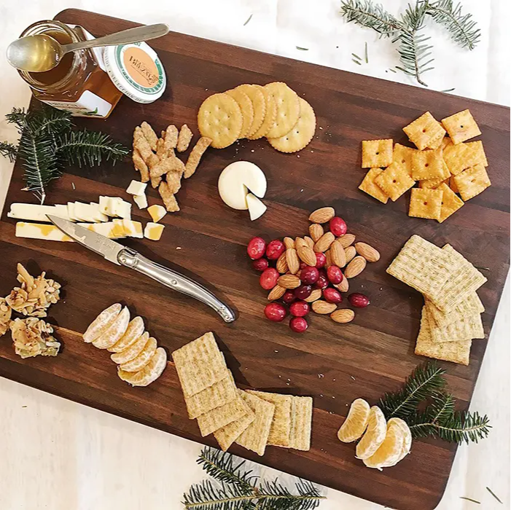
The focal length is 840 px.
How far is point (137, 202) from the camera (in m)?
0.859
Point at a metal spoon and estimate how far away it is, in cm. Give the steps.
Location: (54, 51)
Edges: (7, 58), (168, 29)
Apparent size = √((168 - 7)² + (58 - 29)²) = 164 px
True size ≈ 15.0 cm
Depth = focal length × true size / apparent size = 840 × 15.0 / 164 = 76.8 cm
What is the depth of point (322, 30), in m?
0.899
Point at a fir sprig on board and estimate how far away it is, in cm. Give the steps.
Location: (434, 409)
Edges: (387, 393), (485, 437)
Apparent size = √((485 - 387)² + (437 - 393)²) = 107 px
True size ≈ 10.4 cm
Depth = focal length × true size / apparent size = 840 × 10.4 / 107 = 81.6 cm
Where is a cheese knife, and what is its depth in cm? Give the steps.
Location: (143, 265)
Edges: (48, 217), (235, 316)
Apparent size = √((235 - 48)² + (316 - 217)²) = 212 px
True size ≈ 21.2 cm
Depth = focal length × true size / apparent size = 840 × 21.2 / 212 = 84.0 cm
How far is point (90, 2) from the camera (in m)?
0.926
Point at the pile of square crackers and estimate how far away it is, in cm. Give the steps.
Location: (238, 403)
Edges: (172, 357), (309, 449)
Apparent size = √((309 - 172)² + (449 - 357)²) = 165 px
True size ≈ 16.3 cm
Depth = focal length × true size / apparent size = 840 × 16.3 / 165 = 83.0 cm
